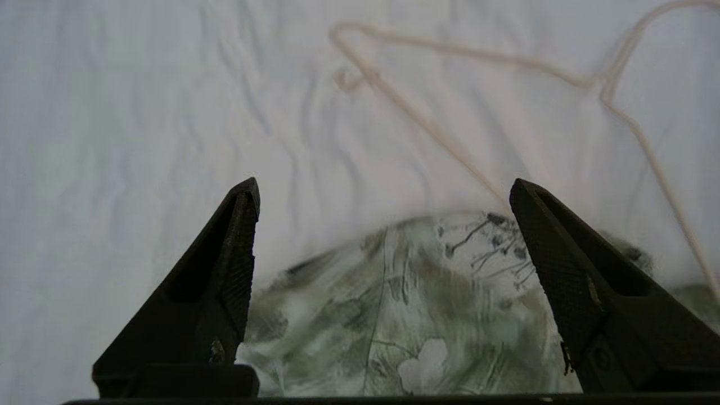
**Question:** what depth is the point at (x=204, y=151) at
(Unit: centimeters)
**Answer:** 38.2 centimeters

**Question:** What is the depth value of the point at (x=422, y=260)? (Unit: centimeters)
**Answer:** 25.8 centimeters

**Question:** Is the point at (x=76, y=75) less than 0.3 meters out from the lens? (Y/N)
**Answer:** N

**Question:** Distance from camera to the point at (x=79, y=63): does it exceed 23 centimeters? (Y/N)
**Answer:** Y

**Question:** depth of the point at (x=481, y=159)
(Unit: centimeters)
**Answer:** 30.0 centimeters

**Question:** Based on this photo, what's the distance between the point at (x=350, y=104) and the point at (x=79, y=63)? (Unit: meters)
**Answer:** 0.359 meters

